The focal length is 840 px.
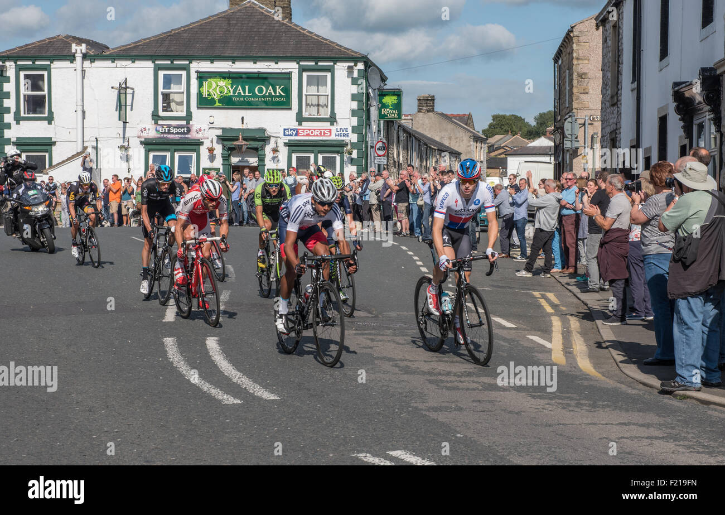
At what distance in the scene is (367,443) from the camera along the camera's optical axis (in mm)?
5855

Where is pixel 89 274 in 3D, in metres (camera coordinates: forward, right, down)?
(15.40, -4.99, 0.32)

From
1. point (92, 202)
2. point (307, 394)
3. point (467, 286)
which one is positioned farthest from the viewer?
point (92, 202)

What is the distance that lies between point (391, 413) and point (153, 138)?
3439 cm

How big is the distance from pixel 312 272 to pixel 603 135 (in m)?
22.8

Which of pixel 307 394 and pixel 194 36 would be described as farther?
pixel 194 36

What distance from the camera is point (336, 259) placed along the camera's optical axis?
8.16m

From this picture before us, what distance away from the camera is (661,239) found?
862 centimetres

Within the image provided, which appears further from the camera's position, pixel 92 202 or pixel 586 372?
pixel 92 202

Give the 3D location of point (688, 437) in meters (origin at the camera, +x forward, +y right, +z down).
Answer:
(6.21, 2.40, 1.32)

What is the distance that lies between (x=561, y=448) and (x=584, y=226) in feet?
35.8

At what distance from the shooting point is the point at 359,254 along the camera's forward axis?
20266 mm

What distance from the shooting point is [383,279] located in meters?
16.1

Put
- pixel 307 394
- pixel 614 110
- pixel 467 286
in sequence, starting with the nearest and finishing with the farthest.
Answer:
pixel 307 394 < pixel 467 286 < pixel 614 110

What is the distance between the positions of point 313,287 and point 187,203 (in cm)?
310

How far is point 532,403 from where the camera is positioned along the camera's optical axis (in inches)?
286

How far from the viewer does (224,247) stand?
10.9m

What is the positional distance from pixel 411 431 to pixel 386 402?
907 millimetres

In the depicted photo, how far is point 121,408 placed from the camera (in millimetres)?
6805

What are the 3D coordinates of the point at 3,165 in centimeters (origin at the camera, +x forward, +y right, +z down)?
(2256, -963, -247)

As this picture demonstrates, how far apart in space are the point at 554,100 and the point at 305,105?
742 inches

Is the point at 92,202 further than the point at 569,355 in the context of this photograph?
Yes

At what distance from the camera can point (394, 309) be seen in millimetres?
12633
